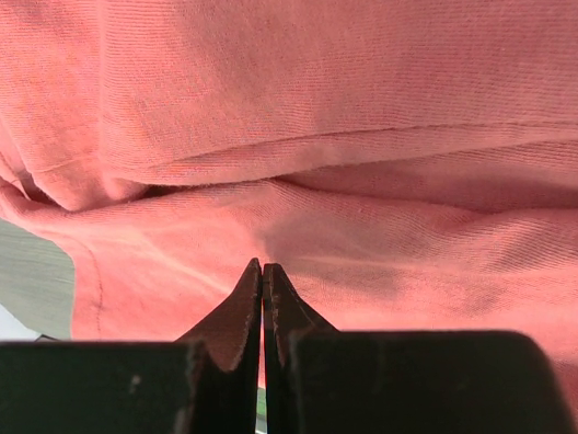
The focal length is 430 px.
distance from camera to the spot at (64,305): 33.3 cm
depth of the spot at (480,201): 10.1 cm
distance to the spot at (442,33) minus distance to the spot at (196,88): -2.4 cm
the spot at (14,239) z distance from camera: 27.7 cm
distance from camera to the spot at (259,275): 12.9 cm
